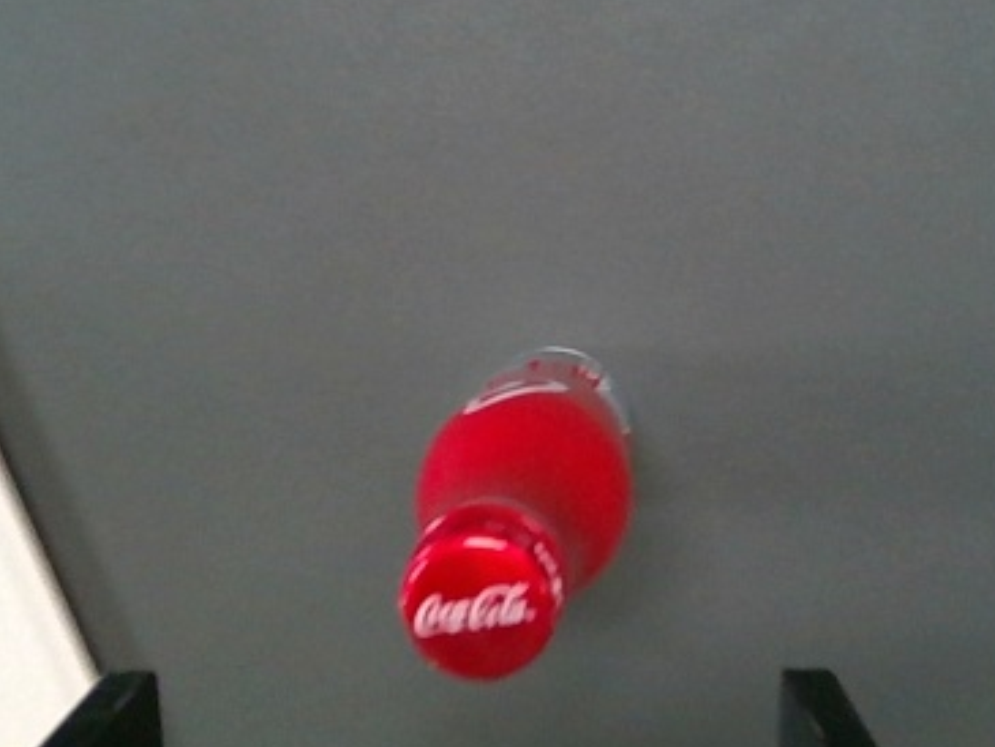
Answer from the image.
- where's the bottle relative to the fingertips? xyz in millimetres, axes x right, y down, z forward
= 10, -22, 68
